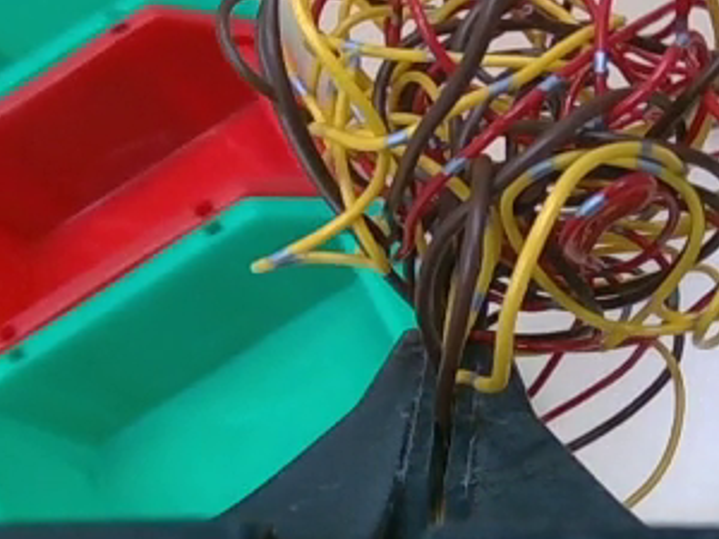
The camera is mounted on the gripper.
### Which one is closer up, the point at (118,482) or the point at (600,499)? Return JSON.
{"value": "point at (600,499)"}

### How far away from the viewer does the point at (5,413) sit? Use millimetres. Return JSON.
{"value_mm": 386}

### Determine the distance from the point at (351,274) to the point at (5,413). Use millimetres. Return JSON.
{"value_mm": 145}

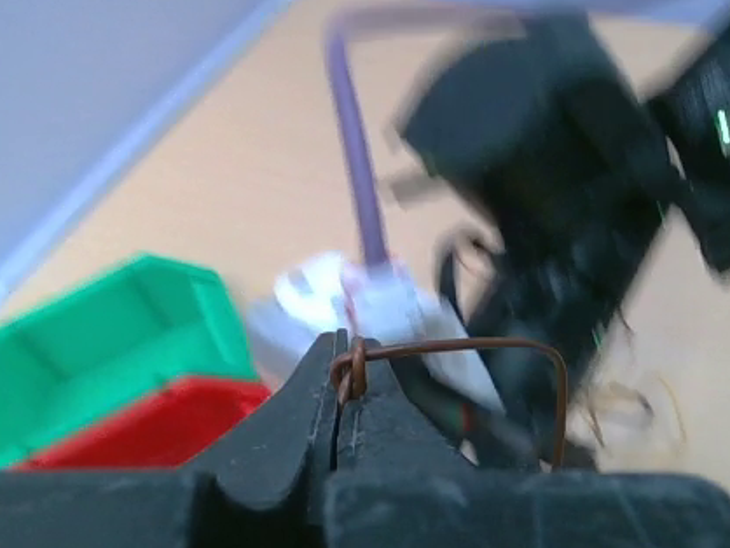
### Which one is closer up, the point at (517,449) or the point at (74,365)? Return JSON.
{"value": "point at (517,449)"}

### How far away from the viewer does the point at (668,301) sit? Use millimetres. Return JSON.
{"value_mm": 480}

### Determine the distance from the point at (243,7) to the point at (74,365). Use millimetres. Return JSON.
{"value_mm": 499}

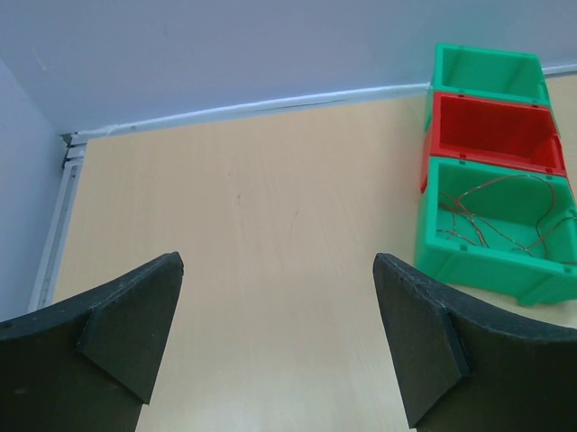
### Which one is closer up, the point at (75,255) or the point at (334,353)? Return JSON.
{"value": "point at (334,353)"}

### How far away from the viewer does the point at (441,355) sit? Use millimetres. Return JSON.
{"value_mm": 86}

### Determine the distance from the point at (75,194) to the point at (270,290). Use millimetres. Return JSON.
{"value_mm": 307}

